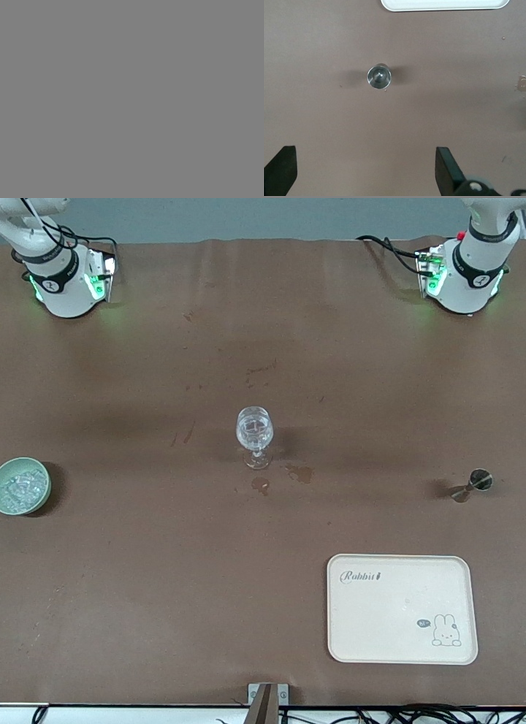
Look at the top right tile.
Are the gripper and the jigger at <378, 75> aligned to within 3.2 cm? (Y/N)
Y
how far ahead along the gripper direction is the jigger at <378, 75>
About 395 mm.
